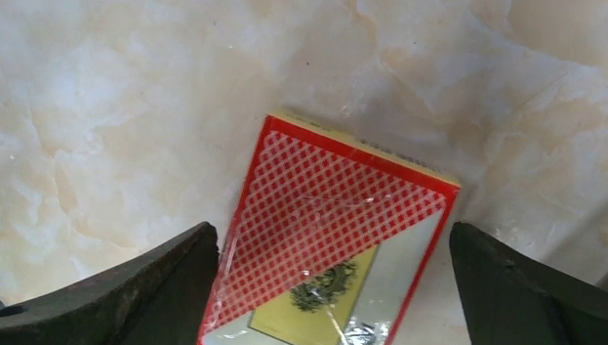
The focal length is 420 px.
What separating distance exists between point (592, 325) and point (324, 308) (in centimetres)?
9.2

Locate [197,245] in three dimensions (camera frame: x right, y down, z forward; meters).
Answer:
(-0.030, 0.021, 0.126)

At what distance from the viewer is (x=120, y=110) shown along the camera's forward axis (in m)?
0.164

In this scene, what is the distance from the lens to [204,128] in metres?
0.159

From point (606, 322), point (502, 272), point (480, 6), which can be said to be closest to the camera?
point (606, 322)

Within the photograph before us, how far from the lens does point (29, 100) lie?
171 millimetres

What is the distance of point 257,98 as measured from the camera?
15.3 centimetres

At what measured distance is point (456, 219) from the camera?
14.7cm

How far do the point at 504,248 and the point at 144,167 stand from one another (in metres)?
0.130

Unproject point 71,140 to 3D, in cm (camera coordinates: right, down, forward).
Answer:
(-8.9, -1.2, 17.1)

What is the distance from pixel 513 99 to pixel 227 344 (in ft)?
0.426

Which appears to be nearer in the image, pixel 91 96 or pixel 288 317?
pixel 288 317

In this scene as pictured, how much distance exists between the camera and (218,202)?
0.164 meters

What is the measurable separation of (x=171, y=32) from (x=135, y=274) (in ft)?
0.301

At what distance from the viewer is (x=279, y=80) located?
150mm

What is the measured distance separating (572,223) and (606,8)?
0.072m

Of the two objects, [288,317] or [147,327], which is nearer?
[147,327]

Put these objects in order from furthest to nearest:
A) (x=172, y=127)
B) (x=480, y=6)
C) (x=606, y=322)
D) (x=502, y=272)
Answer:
(x=172, y=127) → (x=480, y=6) → (x=502, y=272) → (x=606, y=322)

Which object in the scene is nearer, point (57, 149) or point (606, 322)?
point (606, 322)

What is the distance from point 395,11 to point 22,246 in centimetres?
17.6

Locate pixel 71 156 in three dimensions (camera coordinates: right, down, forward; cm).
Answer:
(-9.0, -0.6, 17.3)

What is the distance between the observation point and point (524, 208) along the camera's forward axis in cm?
14.1

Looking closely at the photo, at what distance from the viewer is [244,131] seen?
0.513ft
